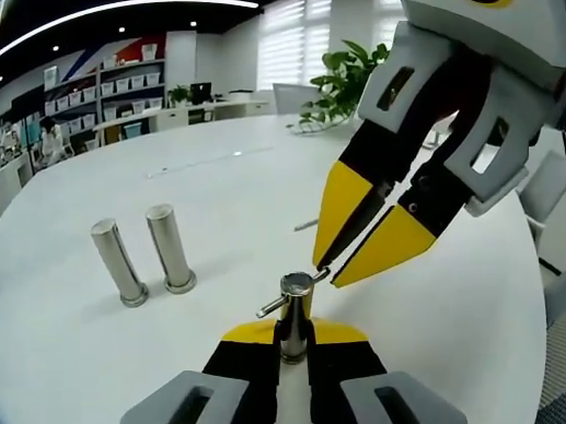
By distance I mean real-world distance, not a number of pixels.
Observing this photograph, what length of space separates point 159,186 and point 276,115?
1039mm

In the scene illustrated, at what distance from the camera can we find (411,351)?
114mm

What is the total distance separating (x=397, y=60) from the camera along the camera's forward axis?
8.0cm

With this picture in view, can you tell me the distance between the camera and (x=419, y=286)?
6.45 inches

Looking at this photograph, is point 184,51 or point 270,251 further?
point 184,51

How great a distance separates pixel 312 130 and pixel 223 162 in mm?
443

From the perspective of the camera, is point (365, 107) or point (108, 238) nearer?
point (365, 107)

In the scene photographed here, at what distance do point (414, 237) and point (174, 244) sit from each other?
139 mm

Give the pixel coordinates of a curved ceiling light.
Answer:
(112, 6)

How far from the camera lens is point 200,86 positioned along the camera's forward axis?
10.383ft

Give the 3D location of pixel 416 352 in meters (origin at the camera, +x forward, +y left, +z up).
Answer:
(0.112, -0.086, -0.091)

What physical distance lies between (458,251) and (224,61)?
5788mm

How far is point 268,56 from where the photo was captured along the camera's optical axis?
3.44 m

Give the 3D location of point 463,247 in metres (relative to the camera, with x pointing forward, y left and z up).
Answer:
(0.208, -0.210, -0.040)

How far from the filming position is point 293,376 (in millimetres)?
106

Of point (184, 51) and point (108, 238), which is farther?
point (184, 51)

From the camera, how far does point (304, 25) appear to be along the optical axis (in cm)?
263.7

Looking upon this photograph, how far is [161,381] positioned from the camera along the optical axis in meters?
0.09
